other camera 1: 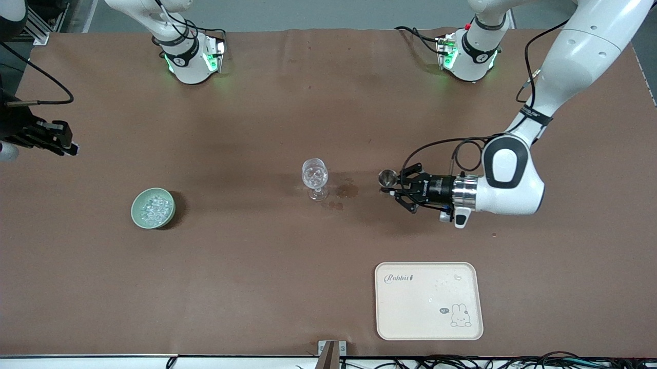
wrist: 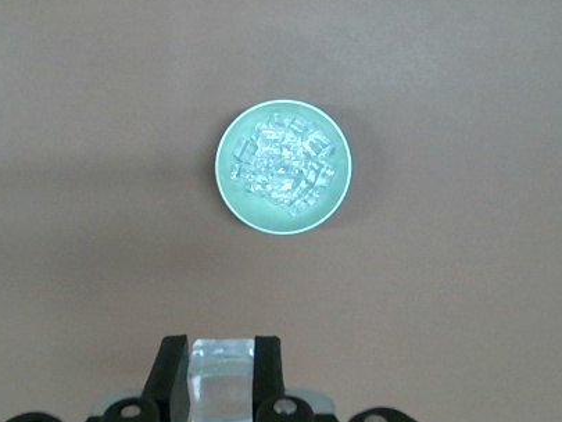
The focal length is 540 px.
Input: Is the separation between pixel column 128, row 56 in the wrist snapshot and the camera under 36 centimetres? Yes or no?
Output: No
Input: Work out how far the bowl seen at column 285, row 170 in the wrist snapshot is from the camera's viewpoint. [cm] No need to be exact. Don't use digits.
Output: Fifty-six centimetres
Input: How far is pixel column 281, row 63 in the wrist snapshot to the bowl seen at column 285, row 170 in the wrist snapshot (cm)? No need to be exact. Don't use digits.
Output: Eleven centimetres
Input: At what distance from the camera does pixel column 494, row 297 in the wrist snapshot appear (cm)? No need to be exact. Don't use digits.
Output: Sixty-two centimetres
